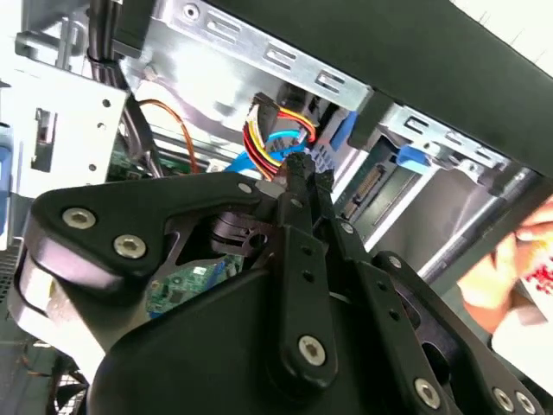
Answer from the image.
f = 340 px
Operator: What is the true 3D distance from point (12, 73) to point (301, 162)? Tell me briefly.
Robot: Straight-line distance, point (12, 73) to point (301, 162): 11.3 cm.
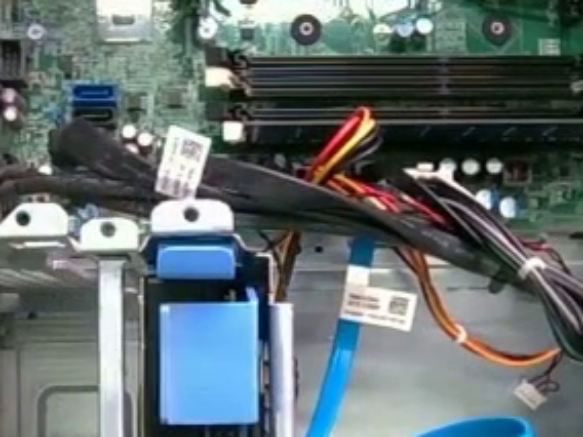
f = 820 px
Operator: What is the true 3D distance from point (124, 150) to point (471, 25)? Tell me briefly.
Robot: Straight-line distance, point (124, 150) to point (471, 25): 15.8 cm.
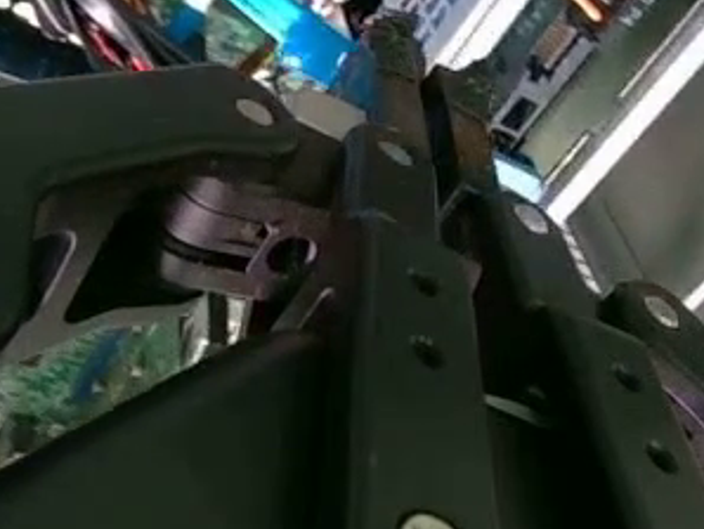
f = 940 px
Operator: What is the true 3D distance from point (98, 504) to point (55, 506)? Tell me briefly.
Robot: Straight-line distance, point (98, 504) to point (55, 506): 0.3 cm.
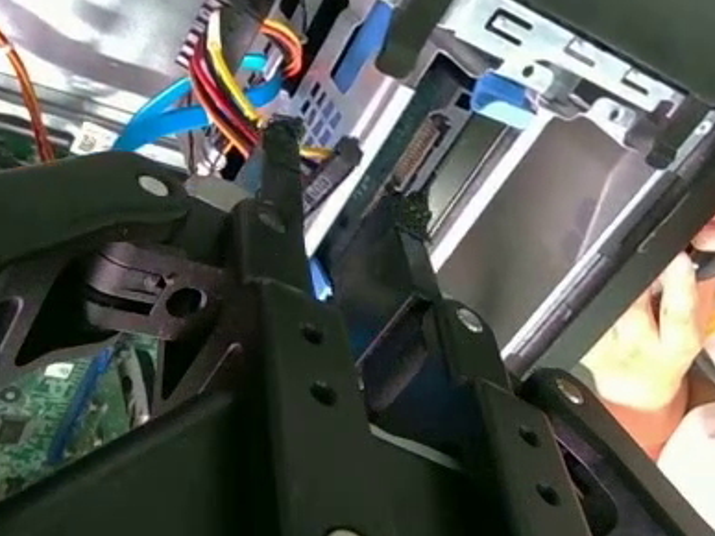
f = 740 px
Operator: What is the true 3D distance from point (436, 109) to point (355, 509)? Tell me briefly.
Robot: Straight-line distance, point (436, 109) to point (355, 509): 14.4 cm.
